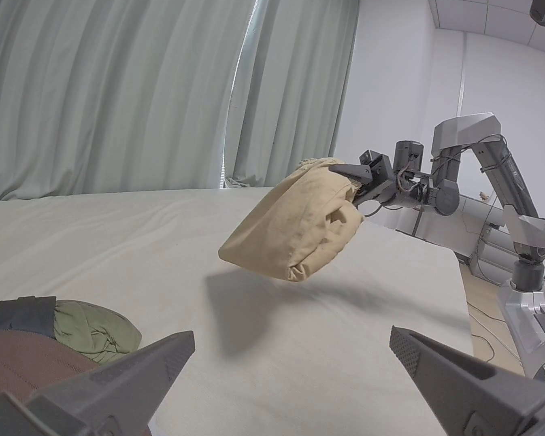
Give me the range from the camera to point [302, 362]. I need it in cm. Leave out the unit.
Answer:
27.4
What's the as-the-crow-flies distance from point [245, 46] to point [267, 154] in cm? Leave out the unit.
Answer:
81.9
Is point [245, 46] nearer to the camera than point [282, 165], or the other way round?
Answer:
point [245, 46]
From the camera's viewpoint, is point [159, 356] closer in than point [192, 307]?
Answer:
yes
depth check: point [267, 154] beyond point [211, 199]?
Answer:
yes
